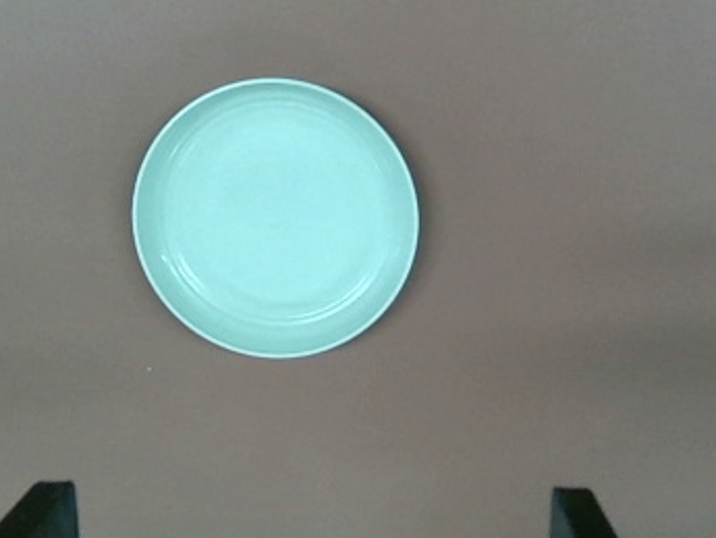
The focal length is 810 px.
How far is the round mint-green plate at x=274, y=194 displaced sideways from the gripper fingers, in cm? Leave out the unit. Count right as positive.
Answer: -5.6
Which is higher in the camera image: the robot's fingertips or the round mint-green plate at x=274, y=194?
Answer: the round mint-green plate at x=274, y=194
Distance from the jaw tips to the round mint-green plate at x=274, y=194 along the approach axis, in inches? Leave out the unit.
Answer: 16.4
